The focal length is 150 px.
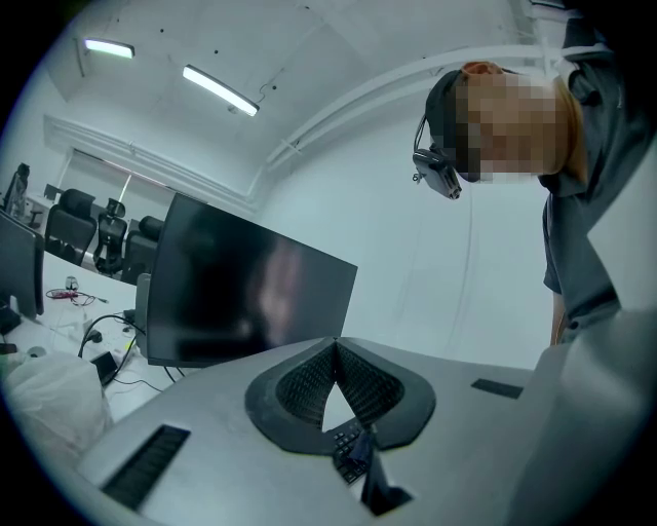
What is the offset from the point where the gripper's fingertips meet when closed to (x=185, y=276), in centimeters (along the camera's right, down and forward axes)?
(-26.9, -2.9, 11.1)

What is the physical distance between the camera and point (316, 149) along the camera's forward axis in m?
2.050

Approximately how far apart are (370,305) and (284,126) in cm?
270.3

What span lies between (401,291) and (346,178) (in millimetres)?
1194

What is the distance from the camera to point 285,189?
230.3cm

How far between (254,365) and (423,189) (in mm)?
1164

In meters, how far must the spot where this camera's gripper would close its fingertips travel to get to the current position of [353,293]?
0.949

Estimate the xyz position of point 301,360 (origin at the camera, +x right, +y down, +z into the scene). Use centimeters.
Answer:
(-1.5, 5.2, 7.5)

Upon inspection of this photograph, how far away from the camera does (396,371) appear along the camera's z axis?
0.204 ft

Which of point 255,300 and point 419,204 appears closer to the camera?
point 255,300

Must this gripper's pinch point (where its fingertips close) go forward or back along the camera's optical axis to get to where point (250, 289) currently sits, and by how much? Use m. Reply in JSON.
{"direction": "forward", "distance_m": 0.203}

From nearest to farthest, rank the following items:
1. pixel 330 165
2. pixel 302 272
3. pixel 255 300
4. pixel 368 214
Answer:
1. pixel 255 300
2. pixel 302 272
3. pixel 368 214
4. pixel 330 165

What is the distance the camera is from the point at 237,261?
11.34 inches

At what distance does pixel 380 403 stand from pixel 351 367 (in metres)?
0.027

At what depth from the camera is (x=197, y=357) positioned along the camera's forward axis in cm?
23.9

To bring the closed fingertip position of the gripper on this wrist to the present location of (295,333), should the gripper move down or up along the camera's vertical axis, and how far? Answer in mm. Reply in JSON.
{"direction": "down", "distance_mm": 142}

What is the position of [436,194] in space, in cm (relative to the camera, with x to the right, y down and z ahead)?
(66.4, -42.7, 79.9)

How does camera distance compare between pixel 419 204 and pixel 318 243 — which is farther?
pixel 318 243

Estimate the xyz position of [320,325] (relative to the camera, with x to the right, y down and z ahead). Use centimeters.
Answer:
(-2.7, 19.6, 47.2)

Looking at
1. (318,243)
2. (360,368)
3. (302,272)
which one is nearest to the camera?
(360,368)

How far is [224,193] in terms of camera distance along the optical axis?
216.2 cm

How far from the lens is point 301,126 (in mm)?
1571

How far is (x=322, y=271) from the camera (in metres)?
0.452

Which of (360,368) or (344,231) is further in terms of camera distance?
(344,231)

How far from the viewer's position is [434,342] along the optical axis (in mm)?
625

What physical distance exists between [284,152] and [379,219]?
2.106 m

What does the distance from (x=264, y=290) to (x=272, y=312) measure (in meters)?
0.063
